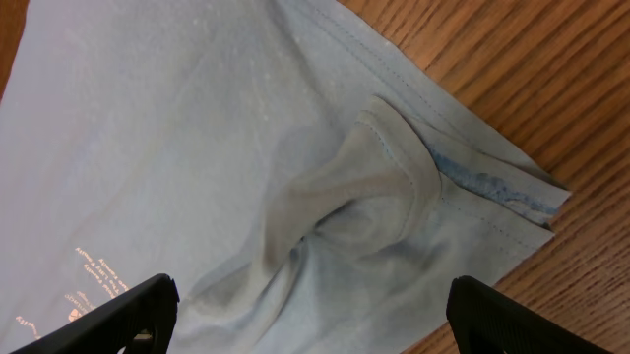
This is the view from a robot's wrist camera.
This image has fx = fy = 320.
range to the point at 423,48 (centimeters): 14
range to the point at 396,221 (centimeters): 16
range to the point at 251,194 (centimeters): 19
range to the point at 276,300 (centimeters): 19
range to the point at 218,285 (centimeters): 21
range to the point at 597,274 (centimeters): 13
